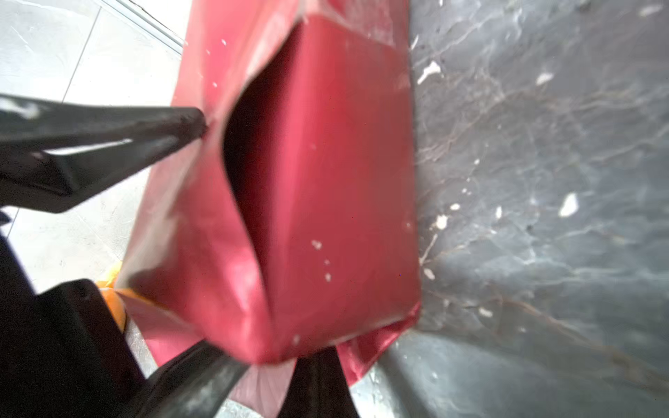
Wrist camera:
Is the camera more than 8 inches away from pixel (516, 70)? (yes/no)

No.

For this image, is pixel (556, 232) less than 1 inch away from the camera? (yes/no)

No.

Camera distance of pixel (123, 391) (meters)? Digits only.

0.096

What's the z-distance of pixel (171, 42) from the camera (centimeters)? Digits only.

62.2

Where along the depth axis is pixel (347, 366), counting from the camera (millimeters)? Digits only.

97

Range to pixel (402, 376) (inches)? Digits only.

3.7

